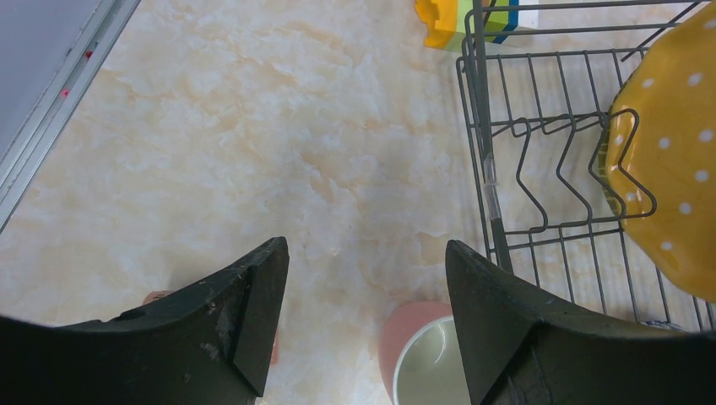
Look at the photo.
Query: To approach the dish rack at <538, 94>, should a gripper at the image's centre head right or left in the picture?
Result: right
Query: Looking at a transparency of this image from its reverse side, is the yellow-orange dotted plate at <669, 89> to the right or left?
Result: left
